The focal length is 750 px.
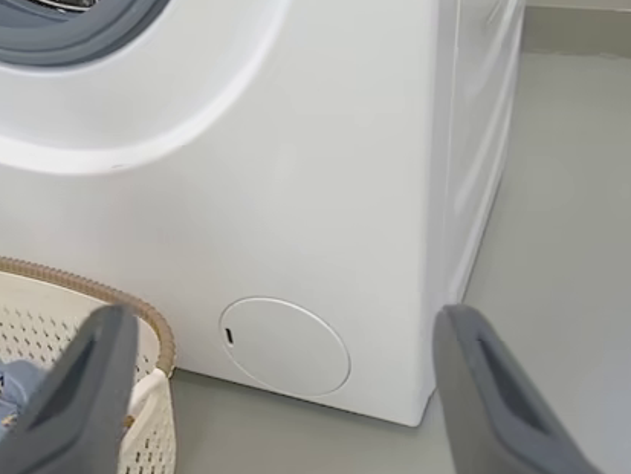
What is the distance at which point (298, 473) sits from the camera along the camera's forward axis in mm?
586

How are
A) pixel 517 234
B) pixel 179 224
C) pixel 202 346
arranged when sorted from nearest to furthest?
1. pixel 179 224
2. pixel 202 346
3. pixel 517 234

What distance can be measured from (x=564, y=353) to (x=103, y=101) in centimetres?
43.5

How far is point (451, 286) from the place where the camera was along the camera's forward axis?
1.950 ft

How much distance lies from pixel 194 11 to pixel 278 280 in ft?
0.638

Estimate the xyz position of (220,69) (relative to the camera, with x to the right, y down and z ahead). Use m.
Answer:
(-0.058, -0.102, 0.460)

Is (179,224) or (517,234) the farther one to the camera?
(517,234)

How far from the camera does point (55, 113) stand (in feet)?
1.755

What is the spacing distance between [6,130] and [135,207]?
0.121 metres

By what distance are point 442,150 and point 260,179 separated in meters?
0.116

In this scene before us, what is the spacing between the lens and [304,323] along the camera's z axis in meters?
0.556

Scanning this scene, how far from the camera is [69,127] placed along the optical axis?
21.15 inches

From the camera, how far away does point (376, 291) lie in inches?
20.22

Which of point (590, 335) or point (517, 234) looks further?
point (517, 234)

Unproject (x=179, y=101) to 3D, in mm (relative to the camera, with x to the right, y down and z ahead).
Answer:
(-88, -87, 486)

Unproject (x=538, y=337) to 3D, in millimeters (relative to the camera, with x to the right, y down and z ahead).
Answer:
(193, 87, 687)

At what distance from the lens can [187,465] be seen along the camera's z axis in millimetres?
595

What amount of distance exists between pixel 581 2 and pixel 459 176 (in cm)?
71.4

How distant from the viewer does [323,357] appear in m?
0.573

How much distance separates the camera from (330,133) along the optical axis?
0.446m

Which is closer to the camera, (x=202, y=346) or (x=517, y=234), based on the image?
(x=202, y=346)

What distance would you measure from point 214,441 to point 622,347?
354mm

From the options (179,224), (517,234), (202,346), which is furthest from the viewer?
(517,234)
